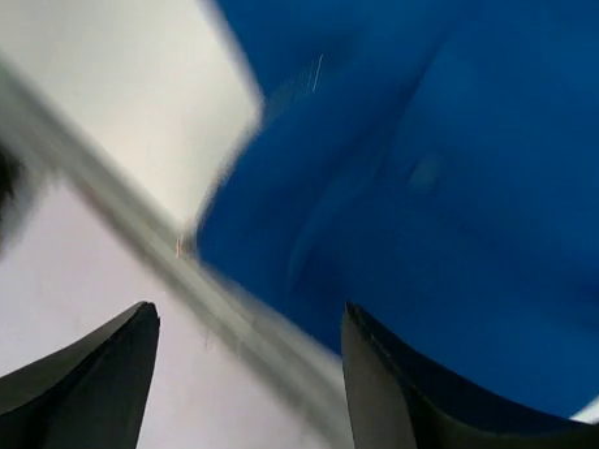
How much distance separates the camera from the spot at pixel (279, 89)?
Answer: About 29.3 cm
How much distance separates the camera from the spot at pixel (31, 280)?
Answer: About 41.2 cm
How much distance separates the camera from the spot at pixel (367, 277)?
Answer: About 30.1 cm
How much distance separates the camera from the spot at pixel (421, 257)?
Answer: About 28.9 cm
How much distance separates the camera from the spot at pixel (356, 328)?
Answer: About 12.7 cm
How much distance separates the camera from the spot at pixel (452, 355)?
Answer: About 29.1 cm
